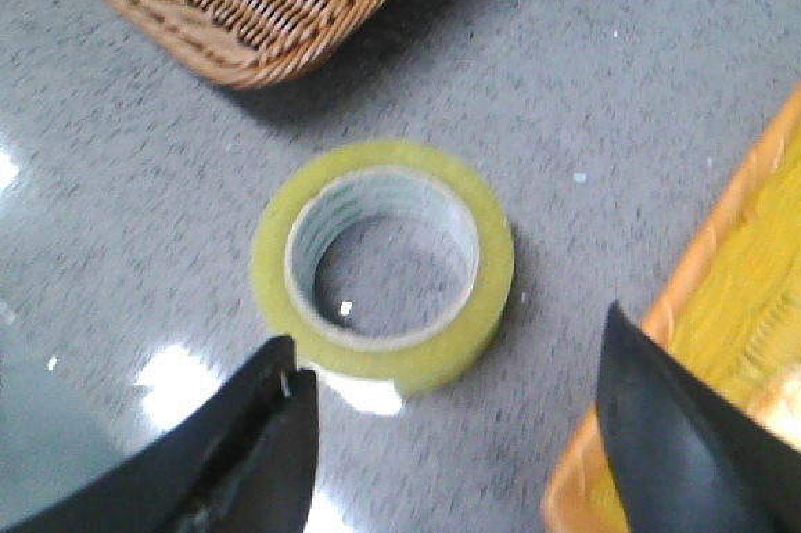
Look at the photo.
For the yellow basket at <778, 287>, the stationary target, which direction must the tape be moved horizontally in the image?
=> right
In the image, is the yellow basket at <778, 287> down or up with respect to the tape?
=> down
